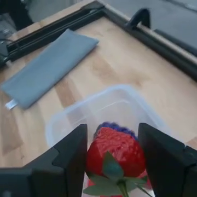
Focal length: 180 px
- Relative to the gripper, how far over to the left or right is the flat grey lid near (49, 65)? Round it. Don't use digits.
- left: twelve centimetres
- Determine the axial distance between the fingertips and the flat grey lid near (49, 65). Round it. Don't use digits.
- thirty-three centimetres
